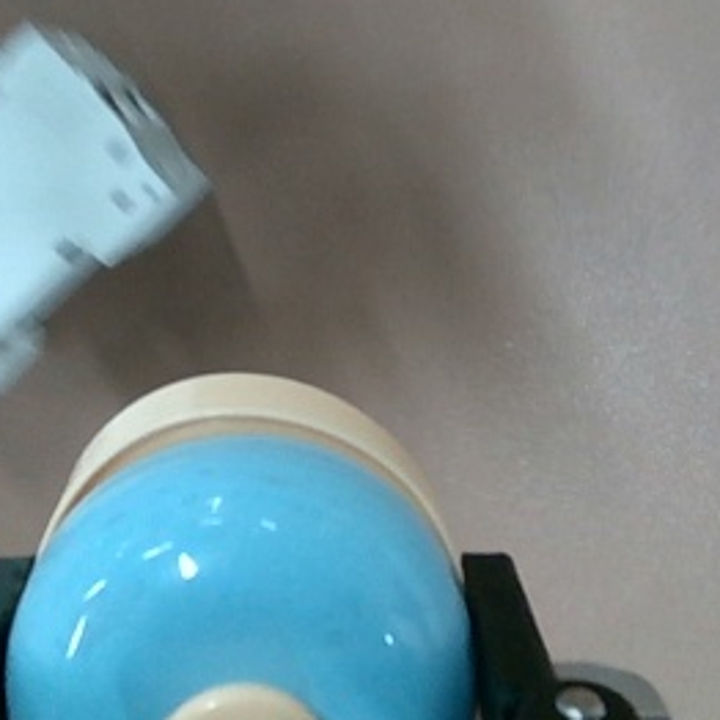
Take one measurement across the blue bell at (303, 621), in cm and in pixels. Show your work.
Physical span ~ 5.5 cm
Endpoints: (15, 621), (468, 621)
Span in the image = 468 - 15 = 453 px
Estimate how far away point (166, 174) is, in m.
0.21
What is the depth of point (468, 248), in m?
0.24
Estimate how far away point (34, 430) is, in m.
0.25
